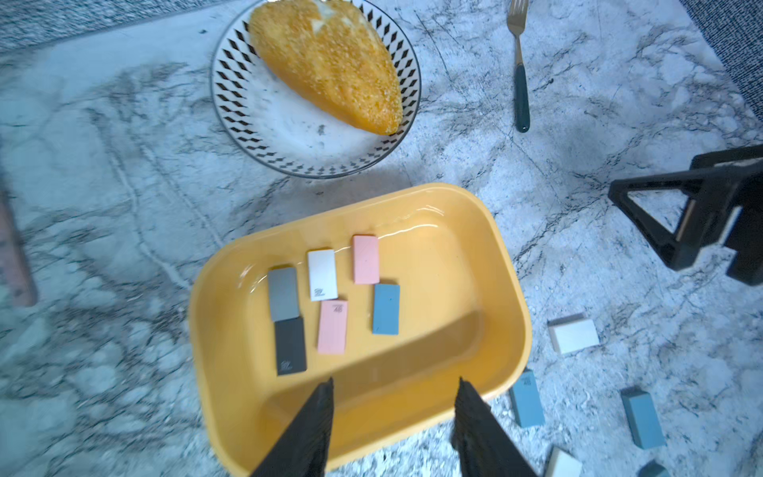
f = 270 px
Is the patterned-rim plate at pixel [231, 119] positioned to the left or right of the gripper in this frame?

Left.

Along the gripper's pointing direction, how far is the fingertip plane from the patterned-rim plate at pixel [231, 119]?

211 millimetres.

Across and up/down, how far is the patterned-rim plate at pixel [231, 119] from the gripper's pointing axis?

149 millimetres to the left, then 73 millimetres up.

